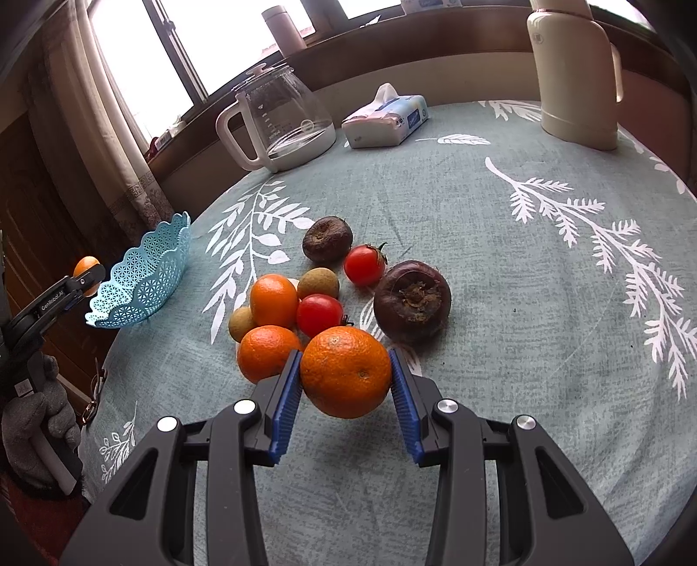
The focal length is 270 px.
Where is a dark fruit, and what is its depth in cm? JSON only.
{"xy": [412, 301], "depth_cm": 13.6}
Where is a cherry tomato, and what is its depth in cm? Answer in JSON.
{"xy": [364, 264], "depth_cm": 17.6}
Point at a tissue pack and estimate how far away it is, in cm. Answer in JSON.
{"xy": [383, 122], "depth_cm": 32.1}
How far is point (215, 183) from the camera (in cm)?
81.4
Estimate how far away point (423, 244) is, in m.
0.193
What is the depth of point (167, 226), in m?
0.362
